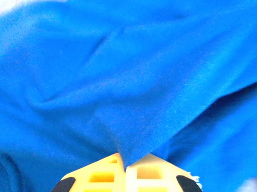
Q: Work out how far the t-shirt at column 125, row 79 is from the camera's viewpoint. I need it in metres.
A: Around 0.169 m.
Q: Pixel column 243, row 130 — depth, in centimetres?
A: Around 18.2 cm.
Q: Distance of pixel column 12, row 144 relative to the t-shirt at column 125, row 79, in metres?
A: Around 0.126 m.
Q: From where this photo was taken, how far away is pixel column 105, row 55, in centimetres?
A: Around 18.7 cm.
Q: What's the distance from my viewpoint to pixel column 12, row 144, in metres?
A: Around 0.154 m.
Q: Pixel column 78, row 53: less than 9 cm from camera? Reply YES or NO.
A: NO.
